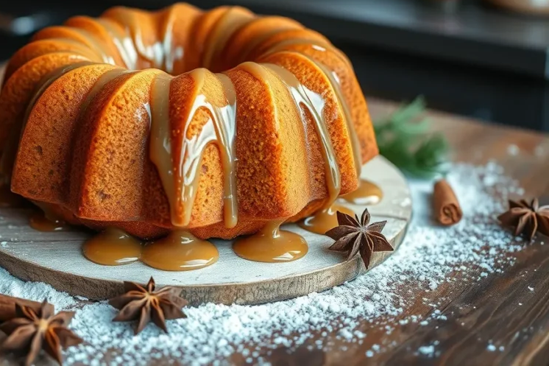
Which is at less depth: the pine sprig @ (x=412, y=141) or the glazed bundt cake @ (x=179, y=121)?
the glazed bundt cake
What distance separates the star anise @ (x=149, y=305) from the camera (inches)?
30.3 inches
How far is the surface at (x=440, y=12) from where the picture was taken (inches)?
53.8 inches
